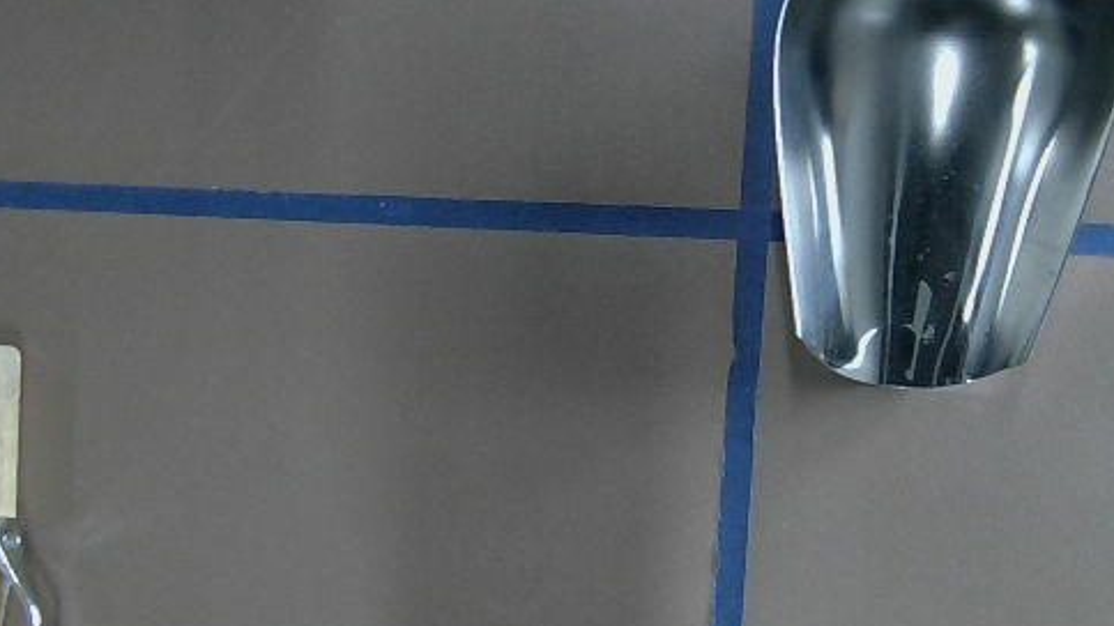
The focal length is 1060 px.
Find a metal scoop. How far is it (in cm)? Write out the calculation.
Pixel: (954, 33)
Opposite edges: (776, 58), (1104, 140)
Span in the image = √((1104 − 776)² + (140 − 58)²) = 338 px
Physical span ≈ 9.5 cm
Depth = focal length × physical span ÷ span in the image = 1060 × 9.5 ÷ 338 = 29.8 cm
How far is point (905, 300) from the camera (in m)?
0.320
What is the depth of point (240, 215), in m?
0.375
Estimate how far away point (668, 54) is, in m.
0.354
